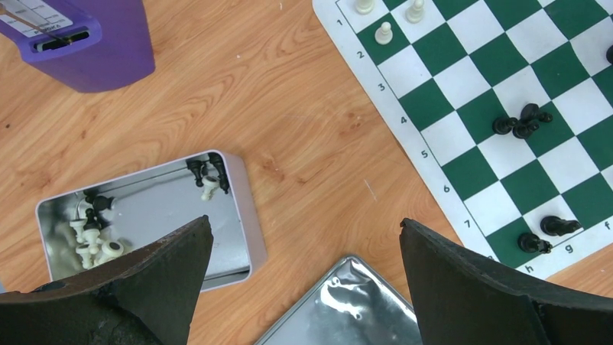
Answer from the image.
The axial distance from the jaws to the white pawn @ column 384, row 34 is 0.21 m.
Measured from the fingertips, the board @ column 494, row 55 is 0.26 m away.
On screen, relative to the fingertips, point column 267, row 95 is higher.
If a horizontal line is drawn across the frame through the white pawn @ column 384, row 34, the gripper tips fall below it.
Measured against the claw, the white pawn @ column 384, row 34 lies right.
